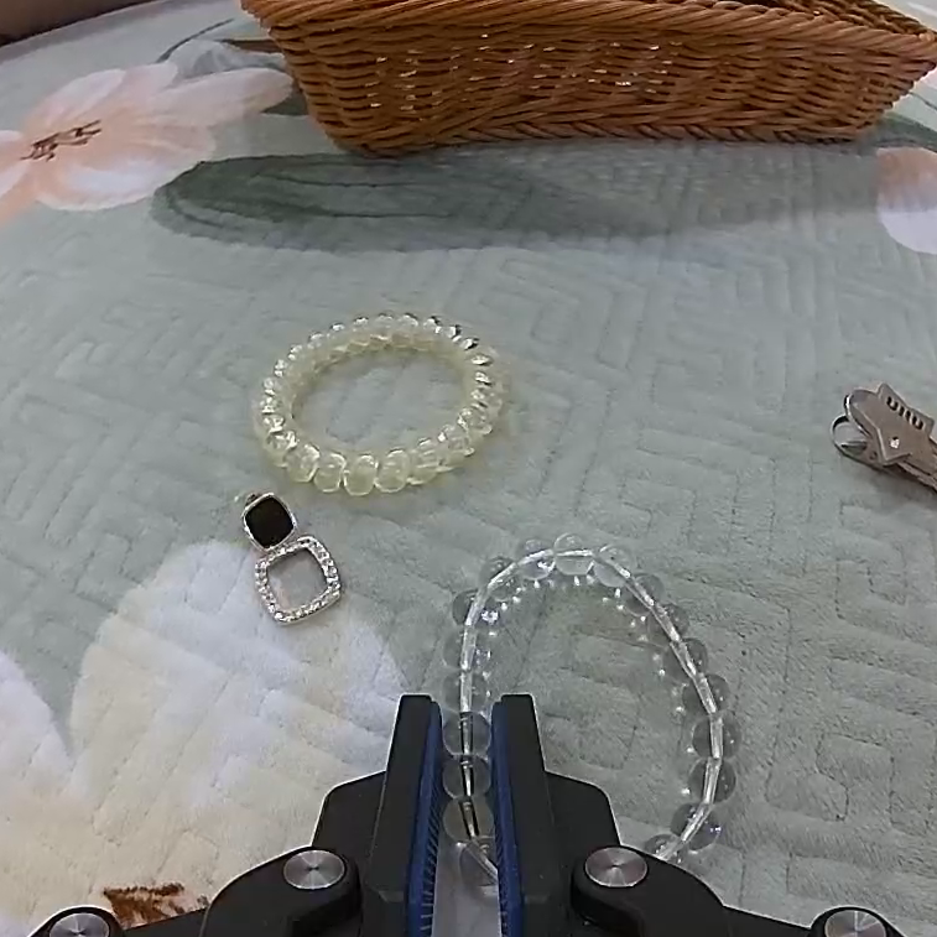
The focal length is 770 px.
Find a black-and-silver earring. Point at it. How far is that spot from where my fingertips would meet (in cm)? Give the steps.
Where the fingertips would meet: at (471, 721), depth ~ 13.1 cm
Black-and-silver earring: at (271, 527), depth ~ 14.0 cm
Forward = object depth - fingertip depth = 14.0 - 13.1 = 0.9 cm
Right of the fingertips ~ -3.7 cm
Down from the fingertips ~ -3.4 cm
Distance = sqrt(forward**2 + right**2 + down**2) = sqrt(0.9**2 + (-3.7)**2 + (-3.4)**2) = 5.1 cm
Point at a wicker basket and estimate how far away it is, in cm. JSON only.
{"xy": [415, 41], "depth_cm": 19.6}
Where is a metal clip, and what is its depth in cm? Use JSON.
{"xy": [883, 432], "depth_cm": 15.1}
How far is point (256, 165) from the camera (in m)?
0.245
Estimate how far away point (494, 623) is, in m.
0.134
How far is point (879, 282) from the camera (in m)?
0.210
